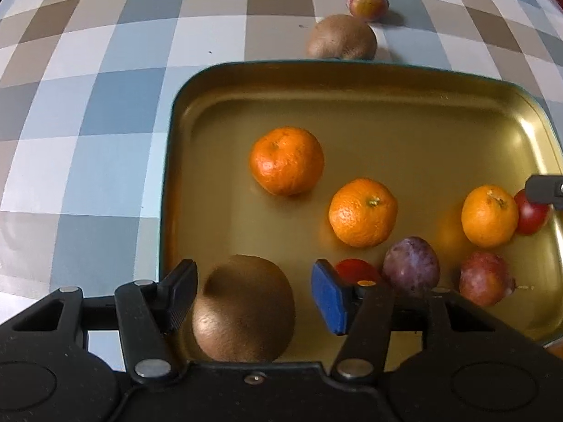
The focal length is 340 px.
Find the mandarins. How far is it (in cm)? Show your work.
Pixel: (363, 212)
Edge pixels: (353, 247), (372, 179)
Apparent span = √((372 - 353)² + (247 - 179)²) = 71 px
True span ≈ 4.2 cm
Depth = focal length × true span / apparent span = 340 × 4.2 / 71 = 20.1 cm
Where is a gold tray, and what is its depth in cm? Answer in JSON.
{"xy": [391, 104], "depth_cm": 25.0}
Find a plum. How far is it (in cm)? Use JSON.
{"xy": [366, 3], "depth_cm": 26.6}
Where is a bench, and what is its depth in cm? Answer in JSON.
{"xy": [115, 26], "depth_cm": 29.4}
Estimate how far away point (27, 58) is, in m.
0.285
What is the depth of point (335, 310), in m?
0.109
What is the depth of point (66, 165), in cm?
23.6
